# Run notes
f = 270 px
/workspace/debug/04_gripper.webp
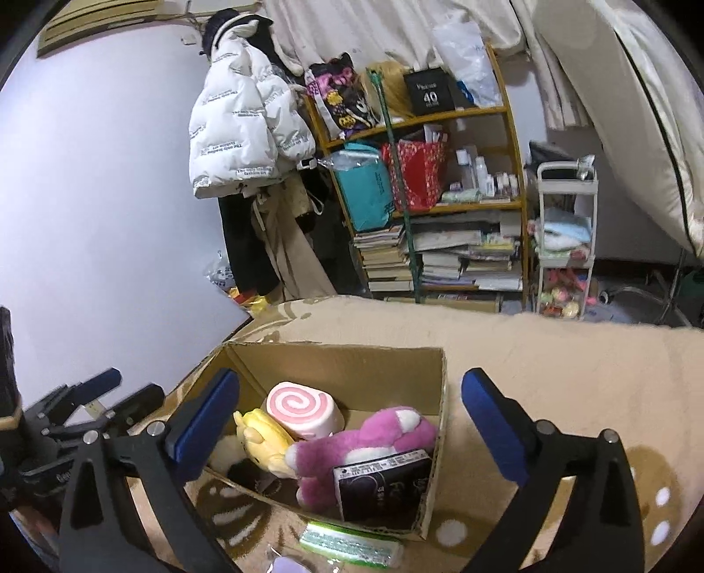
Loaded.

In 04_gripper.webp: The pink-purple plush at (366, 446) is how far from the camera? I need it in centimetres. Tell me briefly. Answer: Approximately 16.7 cm.
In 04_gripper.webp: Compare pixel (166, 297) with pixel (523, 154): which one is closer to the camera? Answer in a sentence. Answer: The nearer one is pixel (523, 154).
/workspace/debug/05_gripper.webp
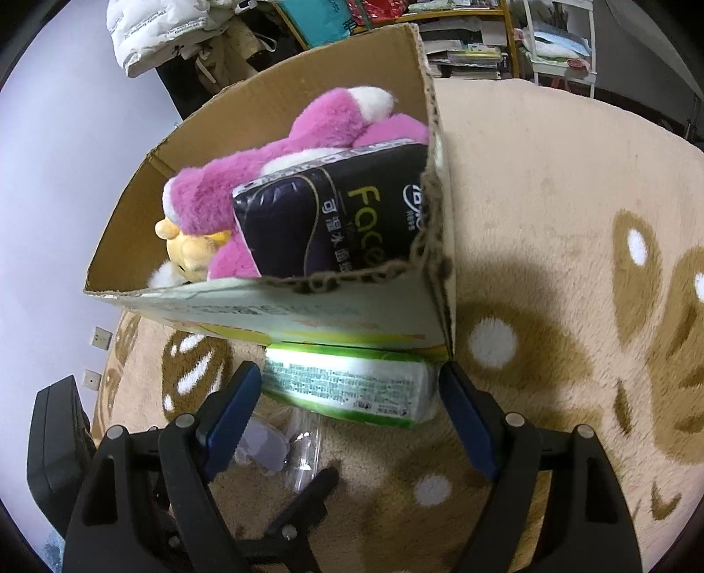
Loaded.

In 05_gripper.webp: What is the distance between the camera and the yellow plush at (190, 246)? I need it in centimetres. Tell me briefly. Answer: Roughly 12.3 cm.
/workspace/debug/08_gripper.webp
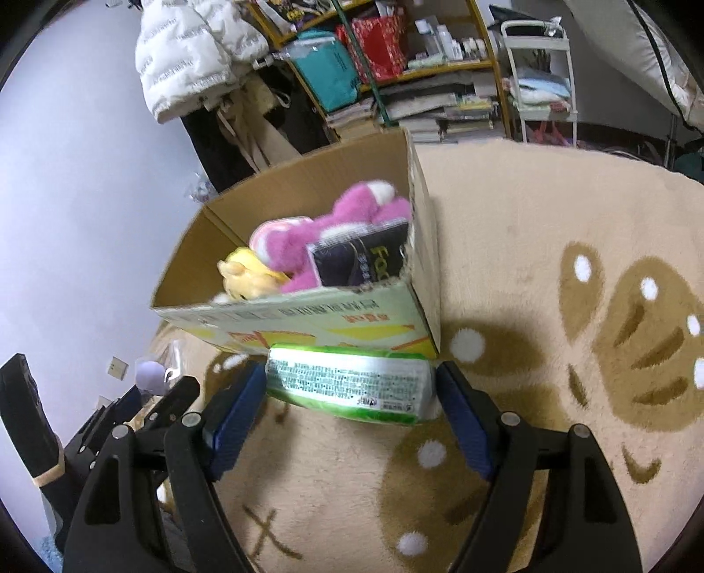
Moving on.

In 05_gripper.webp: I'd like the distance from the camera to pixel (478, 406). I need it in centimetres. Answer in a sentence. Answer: Its depth is about 7.7 cm.
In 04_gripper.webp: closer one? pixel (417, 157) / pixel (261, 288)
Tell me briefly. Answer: Going with pixel (417, 157).
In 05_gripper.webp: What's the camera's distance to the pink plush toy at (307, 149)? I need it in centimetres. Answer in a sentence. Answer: It's about 8.7 cm away.
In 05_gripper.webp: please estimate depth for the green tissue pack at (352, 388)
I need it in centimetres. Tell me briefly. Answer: Maybe 9.6 cm.
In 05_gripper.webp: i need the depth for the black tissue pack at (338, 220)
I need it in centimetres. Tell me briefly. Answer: Roughly 7.7 cm from the viewpoint.
